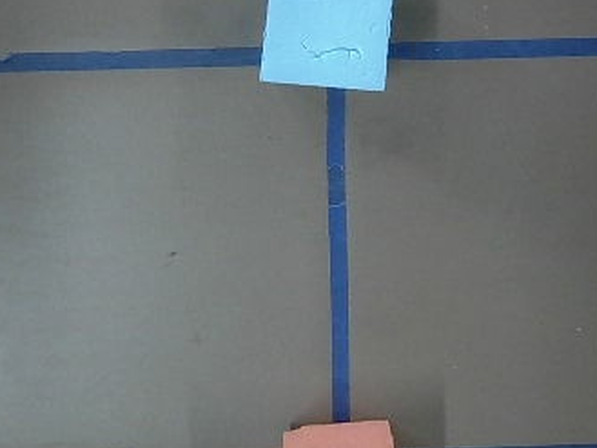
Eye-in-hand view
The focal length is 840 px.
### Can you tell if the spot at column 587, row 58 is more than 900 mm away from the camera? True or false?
False

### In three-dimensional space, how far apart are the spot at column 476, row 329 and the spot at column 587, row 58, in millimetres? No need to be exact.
165

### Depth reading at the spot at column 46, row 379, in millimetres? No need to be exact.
501

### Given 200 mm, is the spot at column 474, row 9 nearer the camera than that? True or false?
False

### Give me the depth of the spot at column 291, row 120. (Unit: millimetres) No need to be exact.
461

